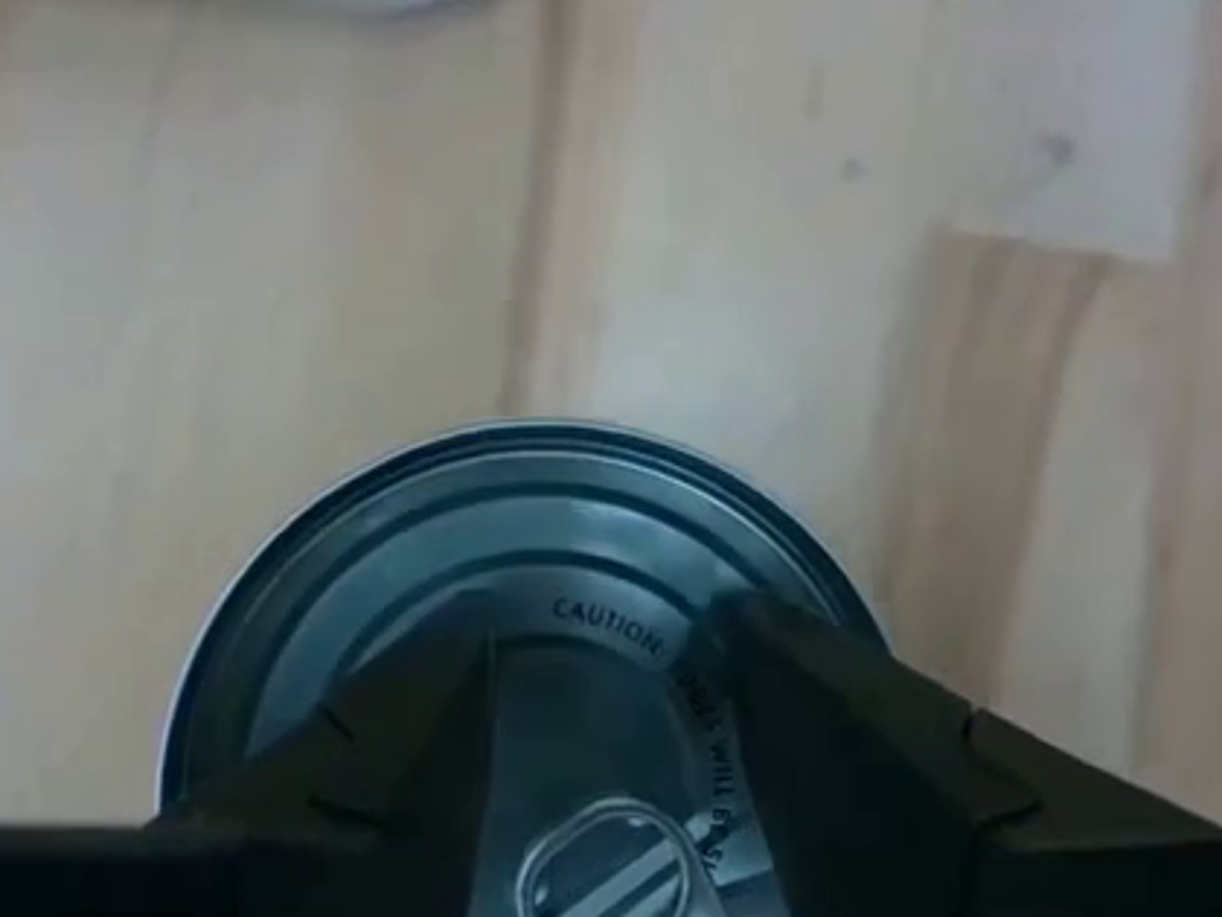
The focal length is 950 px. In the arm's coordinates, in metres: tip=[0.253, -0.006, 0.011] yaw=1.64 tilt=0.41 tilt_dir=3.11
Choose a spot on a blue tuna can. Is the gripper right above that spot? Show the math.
Blue tuna can: at (522, 653)
Going straight down, the gripper lands at: (615, 619)
Gap right in the picture: about -0.011 m
Gap up in the picture: about -0.003 m
Picture right, in the arm's axes = (cos(yaw), sin(yaw)) = (cos(1.64), sin(1.64)) = (-0.069, 0.998)
Picture up, in the arm's axes = (-sin(yaw), cos(yaw)) = (-0.998, -0.069)
Move = gap right * picture right + gap up * picture up = -0.011 * (-0.069, 0.998) + (-0.003) * (-0.998, -0.069) = (0.004, -0.011) m
Target = tip + move = (0.253, -0.006) + (0.004, -0.011) = (0.257, -0.017) m
Distance to move = sqrt(0.004^2 + (-0.011)^2) = 0.012 m
Lined up (within 0.02 m)? 0.012 < 0.02, so yes
